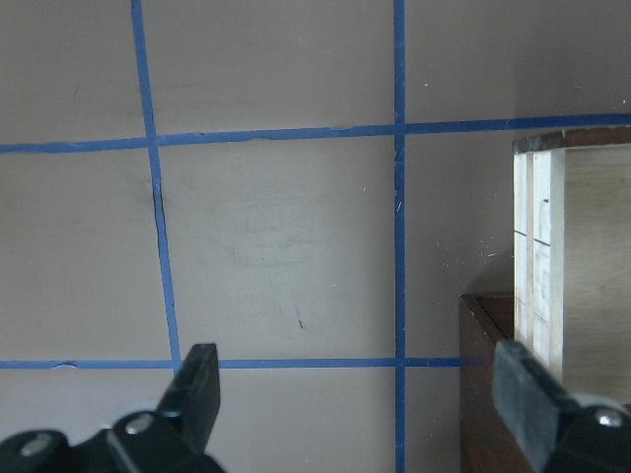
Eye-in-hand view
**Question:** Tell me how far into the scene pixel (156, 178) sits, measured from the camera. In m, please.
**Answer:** 0.449 m

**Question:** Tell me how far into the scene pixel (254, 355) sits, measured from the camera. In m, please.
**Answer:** 0.481 m

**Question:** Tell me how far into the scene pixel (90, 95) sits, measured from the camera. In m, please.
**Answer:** 0.437 m

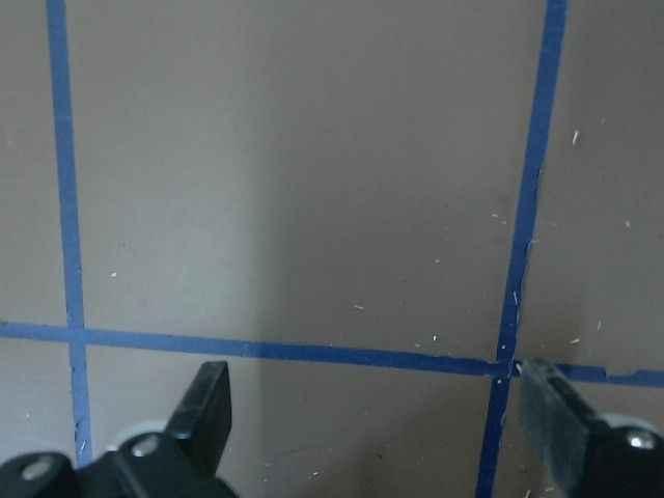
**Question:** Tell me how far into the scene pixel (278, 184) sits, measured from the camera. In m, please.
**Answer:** 0.249 m

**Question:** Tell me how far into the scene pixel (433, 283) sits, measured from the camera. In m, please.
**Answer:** 0.256 m

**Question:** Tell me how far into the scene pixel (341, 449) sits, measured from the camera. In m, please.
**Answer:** 0.279 m

